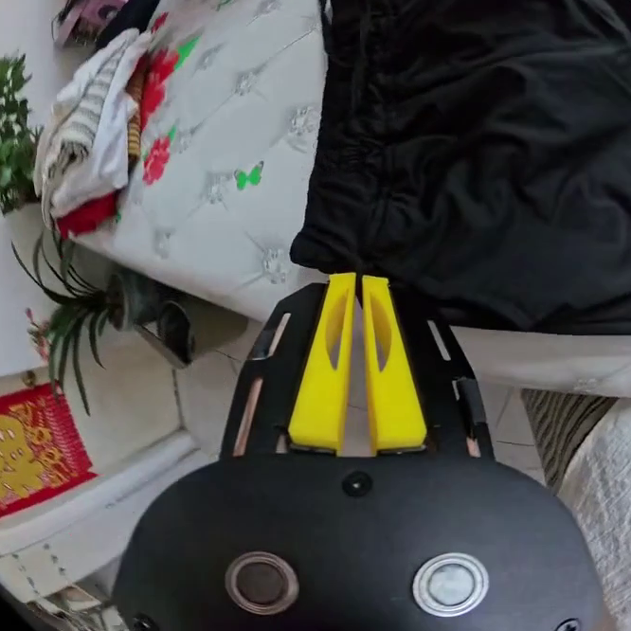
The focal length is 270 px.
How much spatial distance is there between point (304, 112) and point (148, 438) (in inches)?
82.67

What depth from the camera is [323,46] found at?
0.185 m

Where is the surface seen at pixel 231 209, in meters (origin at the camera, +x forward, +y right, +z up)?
(0.258, -0.090, 0.106)

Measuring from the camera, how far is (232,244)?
26.3 centimetres

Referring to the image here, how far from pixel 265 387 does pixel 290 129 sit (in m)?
0.242

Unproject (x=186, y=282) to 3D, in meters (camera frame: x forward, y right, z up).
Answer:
(0.322, -0.166, 0.037)

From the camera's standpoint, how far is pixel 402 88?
0.152 meters

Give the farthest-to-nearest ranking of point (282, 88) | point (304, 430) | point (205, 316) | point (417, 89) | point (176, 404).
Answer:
point (176, 404) > point (205, 316) > point (282, 88) > point (417, 89) > point (304, 430)

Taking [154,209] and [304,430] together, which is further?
[154,209]

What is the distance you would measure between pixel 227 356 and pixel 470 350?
1391mm

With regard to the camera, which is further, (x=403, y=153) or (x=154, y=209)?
(x=154, y=209)

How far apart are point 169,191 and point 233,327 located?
99.1cm

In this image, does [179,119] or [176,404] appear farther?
[176,404]

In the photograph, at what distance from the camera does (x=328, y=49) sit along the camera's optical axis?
0.581 feet

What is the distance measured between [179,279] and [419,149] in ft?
1.026

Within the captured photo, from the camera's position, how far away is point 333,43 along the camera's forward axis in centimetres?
17.2

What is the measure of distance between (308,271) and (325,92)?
170 millimetres

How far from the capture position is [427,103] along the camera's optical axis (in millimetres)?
147

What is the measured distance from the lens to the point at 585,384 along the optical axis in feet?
0.474

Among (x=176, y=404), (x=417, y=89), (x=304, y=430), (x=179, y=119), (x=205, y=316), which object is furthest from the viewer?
(x=176, y=404)

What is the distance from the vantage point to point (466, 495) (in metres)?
0.044

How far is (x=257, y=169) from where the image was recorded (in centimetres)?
24.0

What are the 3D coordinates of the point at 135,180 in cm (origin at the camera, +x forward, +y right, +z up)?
(34.9, -30.2, 20.1)
